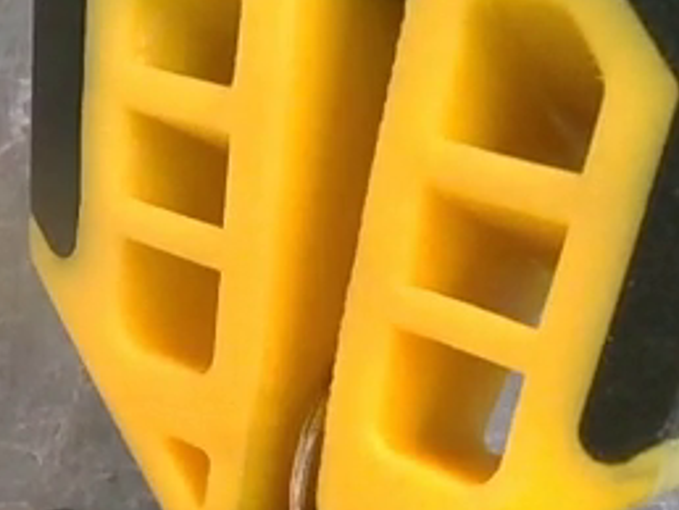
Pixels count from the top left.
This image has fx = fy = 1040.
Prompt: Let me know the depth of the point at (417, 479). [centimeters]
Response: It's about 7.8 centimetres away.

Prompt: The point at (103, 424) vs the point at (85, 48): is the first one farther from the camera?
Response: yes

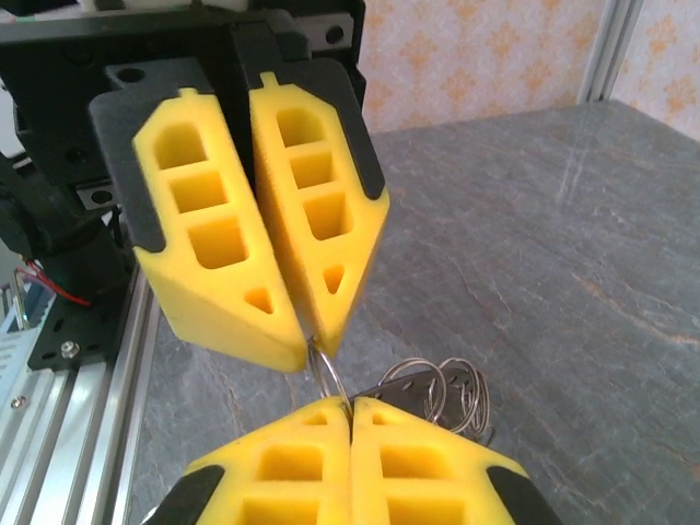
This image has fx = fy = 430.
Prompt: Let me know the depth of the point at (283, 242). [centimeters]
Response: It's about 10.1 centimetres away.

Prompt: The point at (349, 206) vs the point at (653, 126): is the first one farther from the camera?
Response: no

